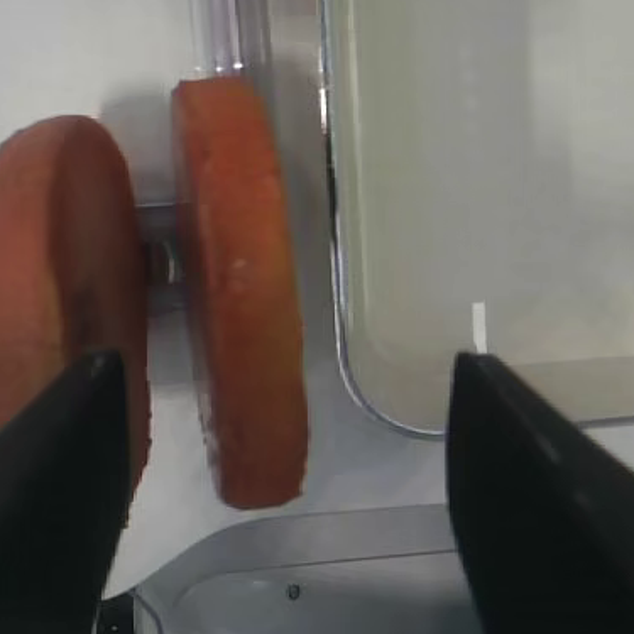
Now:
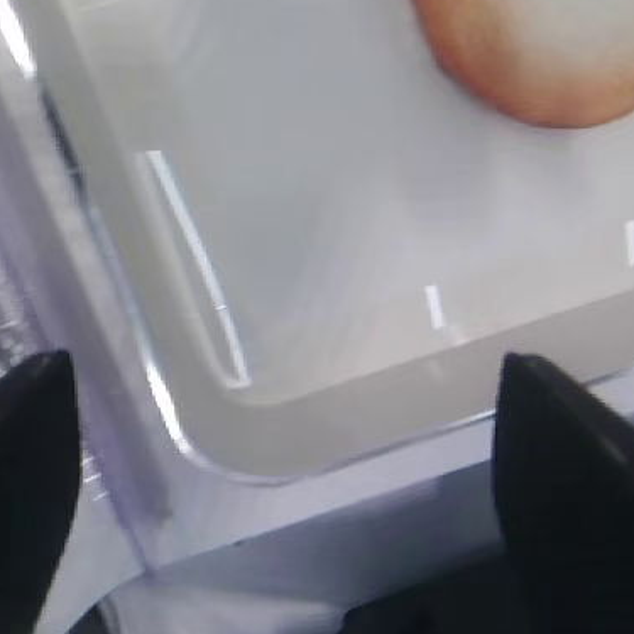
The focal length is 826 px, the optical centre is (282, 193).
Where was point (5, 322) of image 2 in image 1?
hidden
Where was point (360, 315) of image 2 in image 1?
[528, 303]
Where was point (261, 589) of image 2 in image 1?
out of view
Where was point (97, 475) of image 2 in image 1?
hidden
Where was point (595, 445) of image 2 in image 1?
on the gripper
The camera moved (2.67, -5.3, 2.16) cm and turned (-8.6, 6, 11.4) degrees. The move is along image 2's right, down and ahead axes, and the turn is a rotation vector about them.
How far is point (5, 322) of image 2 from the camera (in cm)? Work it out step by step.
In image 1: hidden, so can't triangulate
Depth: about 22.1 cm
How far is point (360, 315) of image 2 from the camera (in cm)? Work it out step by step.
In image 1: (528, 303)
Lens distortion: small
With the camera's turn undone = (528, 303) rotated by (8.6, -6, -11.4) degrees = (440, 137)
Parallax in y = 137 - 315 = -178 px
Pixels from centre = 137 - 193 = -56 px
Depth = (focal length * move down - pixels from centre * move ahead) / parallax = (826 * (-5.3) - (-56) * 2.16) / (-178) = (-4377.8 - (-120.96)) / (-178) = -4256.84 / (-178) = 23.9 cm
